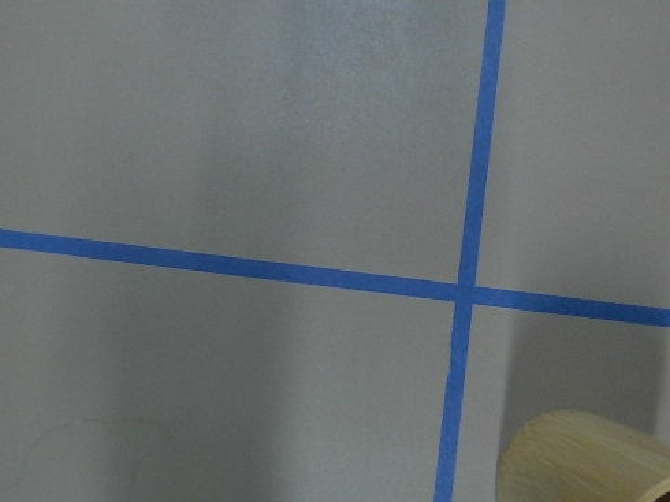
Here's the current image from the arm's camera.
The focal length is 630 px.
Has point 320,371 got more than 50 centimeters of space between it and the camera?
Answer:
no
Could you estimate how far point 414,493 is from the camera?
Answer:
It's roughly 34.4 centimeters from the lens.
Estimate depth: point 600,64.
Answer:
It's roughly 35.9 centimeters from the lens.
Please determine how far apart point 414,493 and point 97,88 are.
Answer:
Looks like 28.5 centimeters.
Find the depth of point 466,398.
Answer:
I'd estimate 34.8 centimeters.
What is the direct line distance between point 600,64 and point 507,261?
Answer:
~12.4 centimeters
